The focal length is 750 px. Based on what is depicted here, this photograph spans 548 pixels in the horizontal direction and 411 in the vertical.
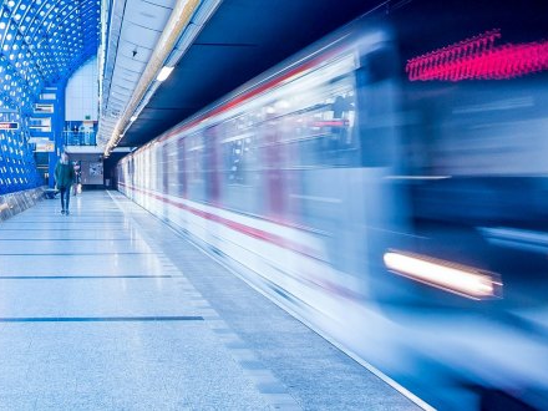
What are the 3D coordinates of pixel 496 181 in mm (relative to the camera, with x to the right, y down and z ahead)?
(1005, -116, 3892)

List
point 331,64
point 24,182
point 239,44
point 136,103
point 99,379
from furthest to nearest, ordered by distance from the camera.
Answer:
point 24,182 → point 136,103 → point 239,44 → point 331,64 → point 99,379

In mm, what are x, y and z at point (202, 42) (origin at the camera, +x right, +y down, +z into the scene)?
(-929, -2016, 9281)

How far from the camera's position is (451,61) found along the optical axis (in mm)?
4083

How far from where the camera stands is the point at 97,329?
4.95 meters

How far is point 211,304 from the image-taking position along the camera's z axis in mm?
6152

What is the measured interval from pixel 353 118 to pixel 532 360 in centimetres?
173

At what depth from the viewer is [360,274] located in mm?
4713

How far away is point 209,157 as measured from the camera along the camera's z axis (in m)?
10.3

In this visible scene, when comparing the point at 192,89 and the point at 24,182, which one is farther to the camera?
the point at 24,182

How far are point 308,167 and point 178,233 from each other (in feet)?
27.5

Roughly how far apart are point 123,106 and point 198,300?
14.7m

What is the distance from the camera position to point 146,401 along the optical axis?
340 centimetres

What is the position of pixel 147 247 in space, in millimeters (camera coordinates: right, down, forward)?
(-1949, 635, 11182)

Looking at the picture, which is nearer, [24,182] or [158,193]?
[158,193]

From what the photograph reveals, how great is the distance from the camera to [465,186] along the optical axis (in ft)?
13.3

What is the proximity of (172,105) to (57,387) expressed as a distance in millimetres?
13899

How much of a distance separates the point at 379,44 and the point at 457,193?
964 mm

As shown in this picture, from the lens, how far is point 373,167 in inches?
176

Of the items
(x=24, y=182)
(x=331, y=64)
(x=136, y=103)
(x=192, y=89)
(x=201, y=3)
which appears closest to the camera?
(x=331, y=64)

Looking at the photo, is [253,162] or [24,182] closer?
[253,162]

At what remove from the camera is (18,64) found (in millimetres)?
37893

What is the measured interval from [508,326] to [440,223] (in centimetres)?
62
